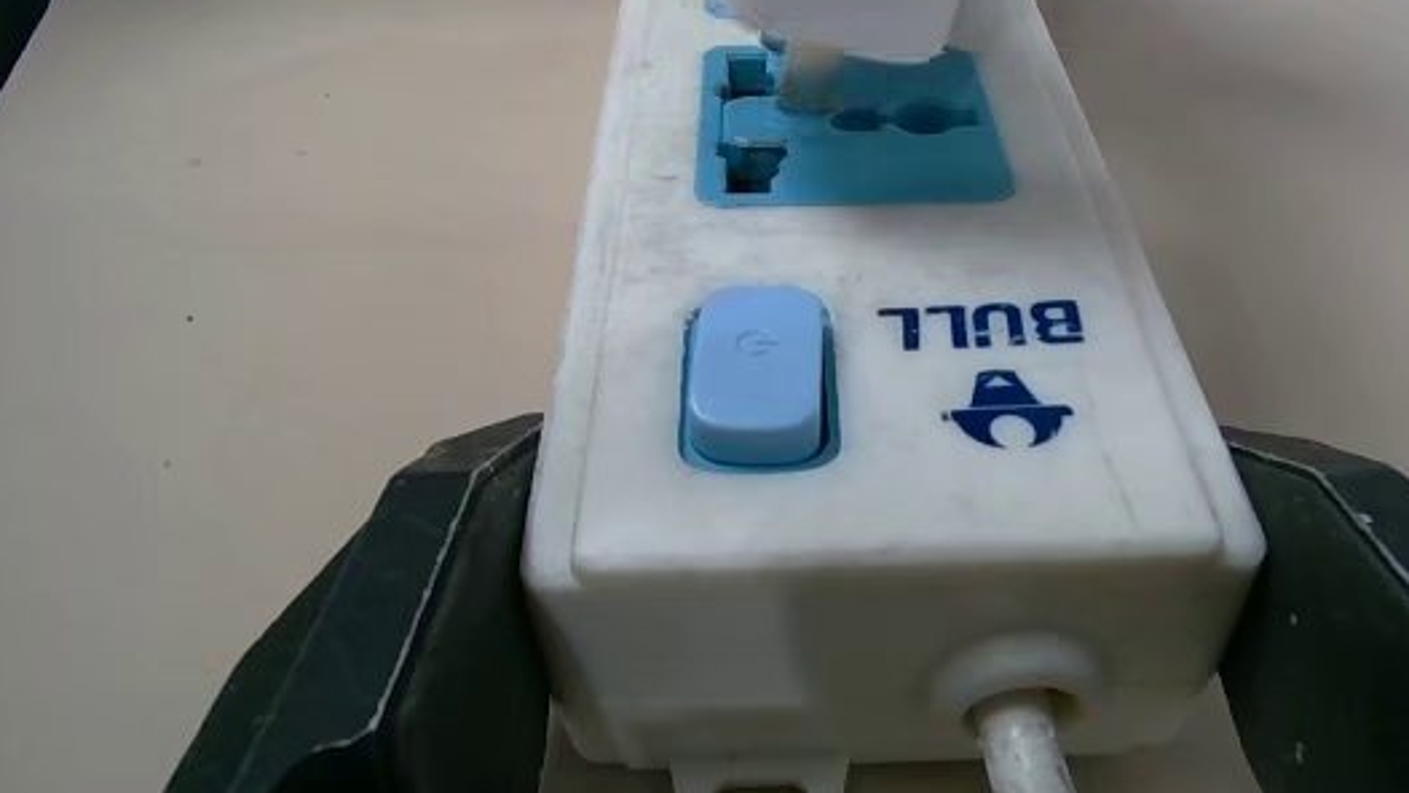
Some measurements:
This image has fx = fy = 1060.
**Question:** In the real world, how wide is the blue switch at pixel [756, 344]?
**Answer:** roughly 11 millimetres

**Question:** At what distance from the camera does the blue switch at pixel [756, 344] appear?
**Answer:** roughly 83 millimetres

